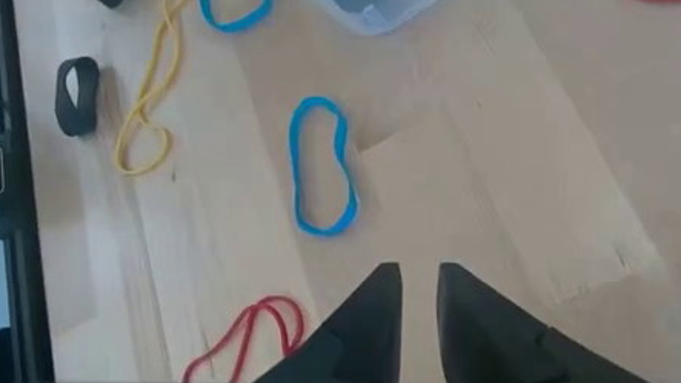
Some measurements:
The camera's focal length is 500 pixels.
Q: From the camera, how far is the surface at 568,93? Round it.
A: About 20 cm
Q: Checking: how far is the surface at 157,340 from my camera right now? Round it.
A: About 27 cm
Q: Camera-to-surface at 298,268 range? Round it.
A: About 24 cm
